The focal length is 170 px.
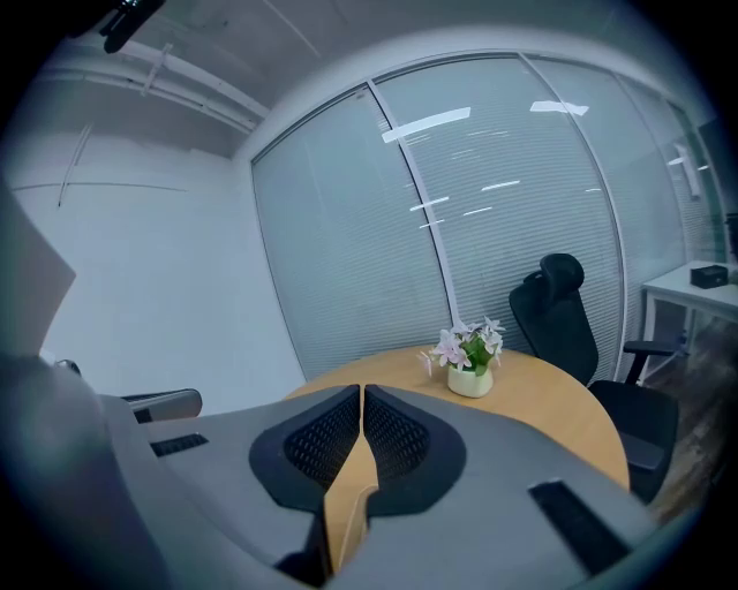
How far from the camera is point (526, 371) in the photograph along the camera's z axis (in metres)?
0.356

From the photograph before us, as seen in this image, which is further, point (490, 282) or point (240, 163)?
point (240, 163)

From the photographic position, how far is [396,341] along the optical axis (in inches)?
30.15

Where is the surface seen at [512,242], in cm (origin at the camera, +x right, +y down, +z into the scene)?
(53.3, -21.1, 53.3)

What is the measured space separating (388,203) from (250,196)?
82.4 centimetres

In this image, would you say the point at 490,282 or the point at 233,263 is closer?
the point at 490,282

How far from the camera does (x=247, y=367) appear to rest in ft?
2.509

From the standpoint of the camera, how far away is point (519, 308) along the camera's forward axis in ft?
1.444

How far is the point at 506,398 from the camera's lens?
1.021 feet

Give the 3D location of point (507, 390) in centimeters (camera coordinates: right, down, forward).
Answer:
(33.6, 22.6, 33.3)

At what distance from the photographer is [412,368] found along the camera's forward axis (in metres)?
0.569

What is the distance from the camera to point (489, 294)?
60.3cm

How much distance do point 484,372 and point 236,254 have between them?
1.139 meters

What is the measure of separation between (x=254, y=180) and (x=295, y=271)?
66.3 centimetres

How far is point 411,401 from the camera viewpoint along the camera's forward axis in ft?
0.259

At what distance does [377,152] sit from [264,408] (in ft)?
2.890

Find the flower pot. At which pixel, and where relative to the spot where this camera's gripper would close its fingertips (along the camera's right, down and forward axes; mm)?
(468, 360), offset (230, 89, 249)
